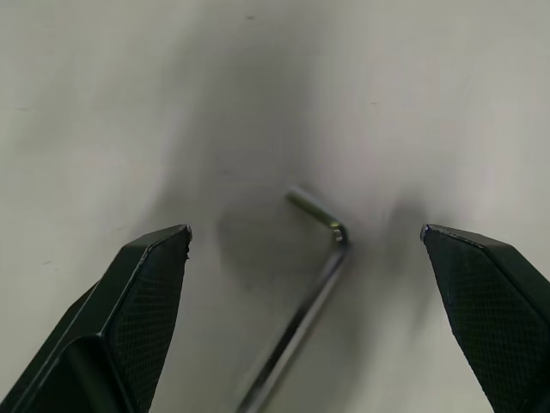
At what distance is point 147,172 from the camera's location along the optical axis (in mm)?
116

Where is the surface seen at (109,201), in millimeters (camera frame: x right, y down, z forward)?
(-55, -2, 116)

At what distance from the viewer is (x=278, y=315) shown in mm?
104

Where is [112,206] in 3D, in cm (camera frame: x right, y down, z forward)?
(-5.4, 0.0, 11.5)

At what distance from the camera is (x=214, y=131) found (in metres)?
0.116

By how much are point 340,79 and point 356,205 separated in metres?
0.044

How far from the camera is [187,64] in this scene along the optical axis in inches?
4.73

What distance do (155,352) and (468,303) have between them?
72mm

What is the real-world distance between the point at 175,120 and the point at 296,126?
42mm

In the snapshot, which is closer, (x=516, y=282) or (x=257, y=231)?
(x=516, y=282)

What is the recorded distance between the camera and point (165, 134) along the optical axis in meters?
0.118

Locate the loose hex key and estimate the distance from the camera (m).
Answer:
(321,287), 0.106 m

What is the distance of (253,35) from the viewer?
119 mm

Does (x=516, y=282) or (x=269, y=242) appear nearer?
(x=516, y=282)

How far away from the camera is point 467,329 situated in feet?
0.257

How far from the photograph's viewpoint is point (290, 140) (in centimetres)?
11.4

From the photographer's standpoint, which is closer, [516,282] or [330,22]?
[516,282]

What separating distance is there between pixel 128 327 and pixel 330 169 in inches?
3.01
